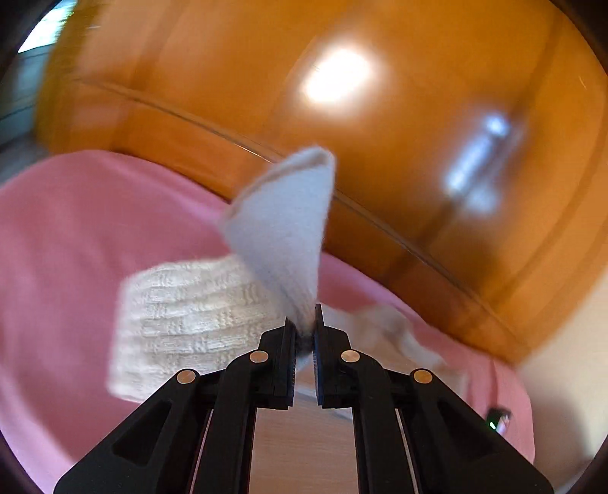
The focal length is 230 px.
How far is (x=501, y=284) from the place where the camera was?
0.51 metres

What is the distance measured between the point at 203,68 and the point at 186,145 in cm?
17.2

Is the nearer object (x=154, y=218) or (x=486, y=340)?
(x=154, y=218)

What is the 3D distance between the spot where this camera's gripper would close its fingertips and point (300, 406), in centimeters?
15.0

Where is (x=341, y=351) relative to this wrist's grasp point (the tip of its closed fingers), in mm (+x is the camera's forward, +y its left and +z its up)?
(-49, -14, -3)

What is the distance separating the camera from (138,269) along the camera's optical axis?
0.22m

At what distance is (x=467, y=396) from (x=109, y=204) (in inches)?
31.00

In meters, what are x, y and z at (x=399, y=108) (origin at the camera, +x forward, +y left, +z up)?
(0.349, -0.174, 0.265)

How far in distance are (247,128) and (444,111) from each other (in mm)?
386

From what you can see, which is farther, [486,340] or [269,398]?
[486,340]

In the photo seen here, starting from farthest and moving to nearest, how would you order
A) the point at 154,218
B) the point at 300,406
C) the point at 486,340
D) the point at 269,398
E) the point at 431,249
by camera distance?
1. the point at 486,340
2. the point at 431,249
3. the point at 154,218
4. the point at 300,406
5. the point at 269,398

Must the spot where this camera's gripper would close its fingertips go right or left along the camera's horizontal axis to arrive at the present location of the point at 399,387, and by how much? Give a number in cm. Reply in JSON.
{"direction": "right", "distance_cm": 3.1}

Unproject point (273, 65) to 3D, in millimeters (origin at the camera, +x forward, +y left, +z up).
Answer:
(328, 58, 345)

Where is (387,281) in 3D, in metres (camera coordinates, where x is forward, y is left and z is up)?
(0.550, -0.202, -0.071)

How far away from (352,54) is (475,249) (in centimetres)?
52.0

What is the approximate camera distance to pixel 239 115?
382 mm

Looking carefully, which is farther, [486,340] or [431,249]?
[486,340]

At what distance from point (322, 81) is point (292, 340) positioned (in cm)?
42.6

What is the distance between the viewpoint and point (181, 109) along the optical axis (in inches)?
14.69

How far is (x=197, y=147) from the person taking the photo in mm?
417

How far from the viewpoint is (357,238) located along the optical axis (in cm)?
49.8

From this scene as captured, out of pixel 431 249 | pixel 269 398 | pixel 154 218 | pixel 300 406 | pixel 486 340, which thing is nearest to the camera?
pixel 269 398

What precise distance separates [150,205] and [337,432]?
0.40 metres

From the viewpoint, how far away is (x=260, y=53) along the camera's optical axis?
314mm

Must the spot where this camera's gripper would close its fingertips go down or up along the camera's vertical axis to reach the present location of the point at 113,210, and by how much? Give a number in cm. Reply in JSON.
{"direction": "up", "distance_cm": 9.4}

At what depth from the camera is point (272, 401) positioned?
2.50 inches

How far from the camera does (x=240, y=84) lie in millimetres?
349
